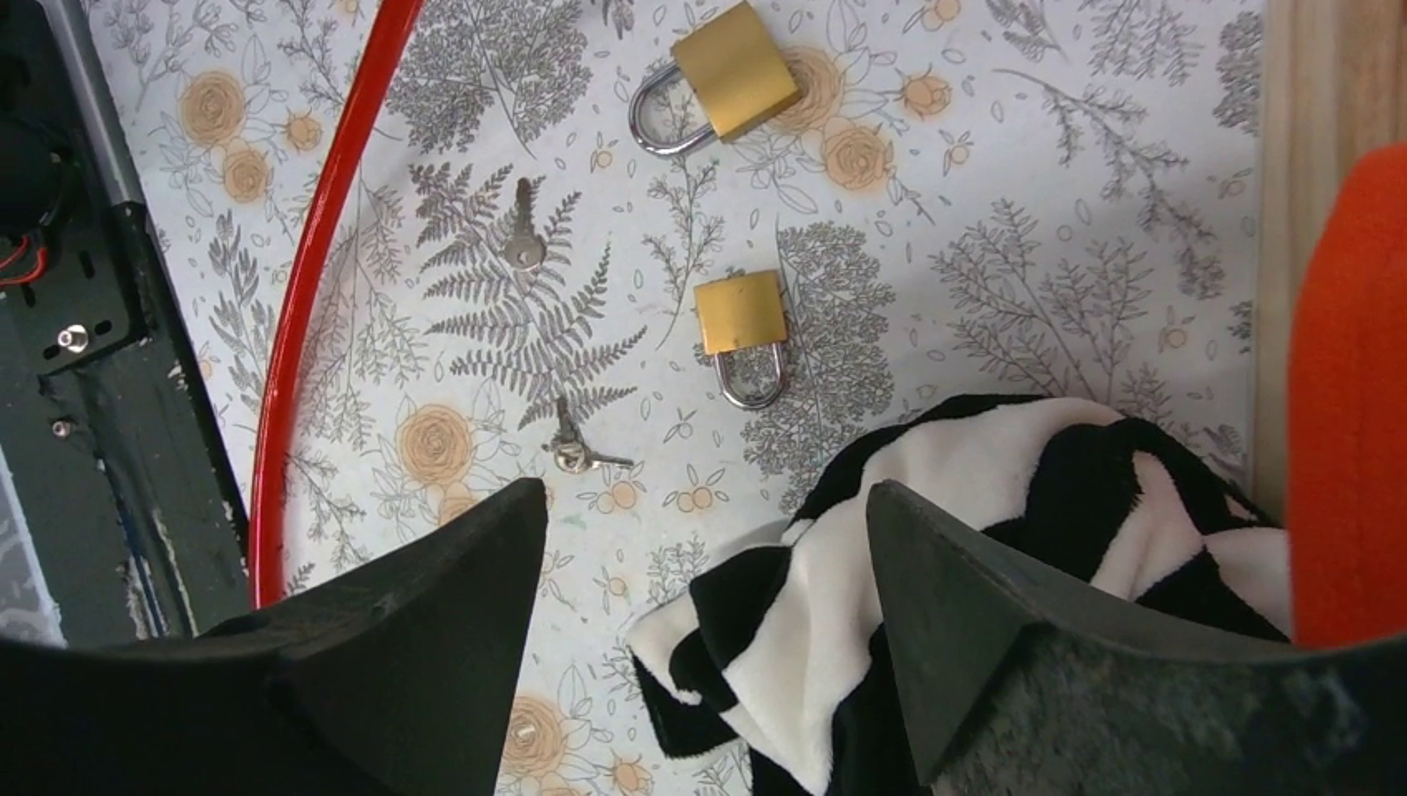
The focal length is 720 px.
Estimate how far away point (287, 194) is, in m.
0.36
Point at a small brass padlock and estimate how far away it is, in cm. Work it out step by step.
Pixel: (730, 65)
Endpoints: (632, 135), (775, 47)
Apparent span = √((775 − 632)² + (135 − 47)²) = 168 px
Physical span ≈ 7.2 cm
Distance = focal length × physical span / apparent span = 720 × 7.2 / 168 = 30.9 cm
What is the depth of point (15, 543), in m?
0.39
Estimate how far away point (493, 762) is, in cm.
11.2
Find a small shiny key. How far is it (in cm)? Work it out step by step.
Pixel: (525, 249)
Endpoints: (524, 179), (524, 271)
Apparent span = 271 − 179 = 92 px
Physical span ≈ 4.4 cm
Distance = focal length × physical span / apparent span = 720 × 4.4 / 92 = 34.4 cm
